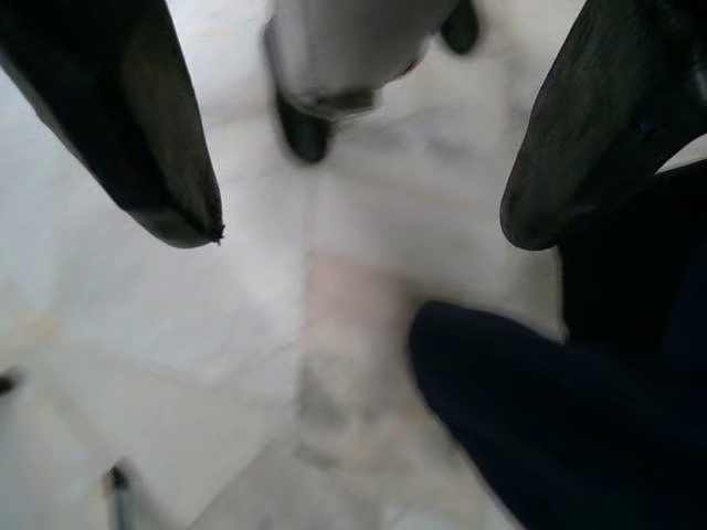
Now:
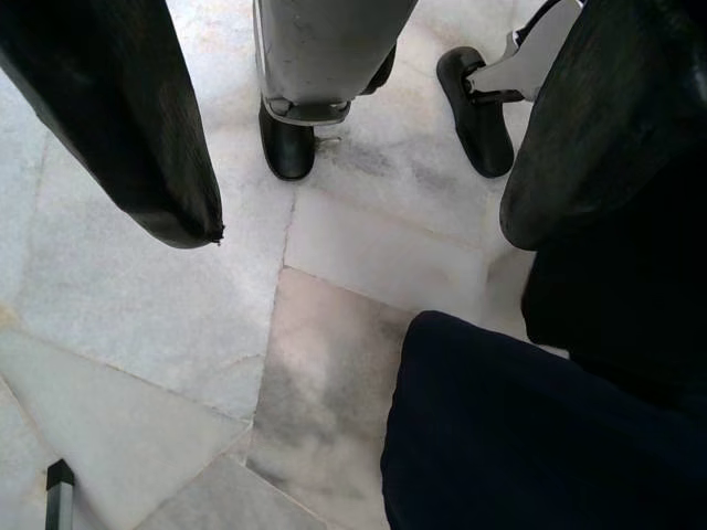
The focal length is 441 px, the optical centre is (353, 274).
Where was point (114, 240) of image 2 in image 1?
[141, 244]
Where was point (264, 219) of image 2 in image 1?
[285, 207]
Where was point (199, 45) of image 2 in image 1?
[203, 39]
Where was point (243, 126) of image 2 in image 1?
[256, 116]
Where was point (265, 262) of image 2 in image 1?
[291, 250]
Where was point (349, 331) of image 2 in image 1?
[381, 311]
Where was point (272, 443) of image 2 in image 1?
[316, 427]
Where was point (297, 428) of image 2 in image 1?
[339, 411]
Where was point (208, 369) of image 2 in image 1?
[246, 361]
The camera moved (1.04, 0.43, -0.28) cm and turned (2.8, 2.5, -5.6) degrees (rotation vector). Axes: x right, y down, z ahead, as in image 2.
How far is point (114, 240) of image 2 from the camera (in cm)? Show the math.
In image 1: (141, 244)
Lens distortion: small
With the camera's turn undone = (141, 244) rotated by (-2.8, -2.5, 5.6) degrees = (121, 243)
Parallax in x = 121 - 114 = 7 px, too small to triangulate
Depth by eye ≈ 55.1 cm
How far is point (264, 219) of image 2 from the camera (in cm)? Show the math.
In image 1: (285, 207)
Lens distortion: small
With the camera's turn undone = (285, 207) rotated by (-2.8, -2.5, 5.6) degrees = (272, 221)
Parallax in x = 272 - 264 = 8 px, too small to triangulate
Depth by eye ≈ 57.6 cm
